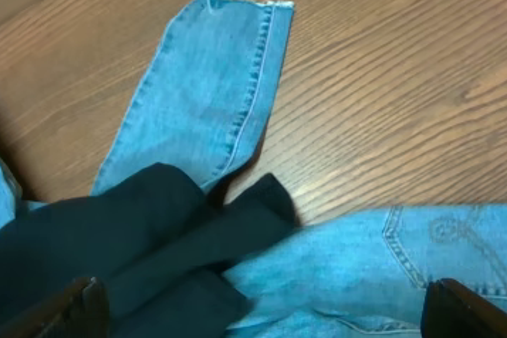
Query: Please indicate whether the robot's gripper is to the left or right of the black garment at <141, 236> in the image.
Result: Right
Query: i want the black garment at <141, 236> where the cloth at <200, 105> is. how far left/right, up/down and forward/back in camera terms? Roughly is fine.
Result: 0.04 m to the right, 0.12 m up, 0.10 m forward
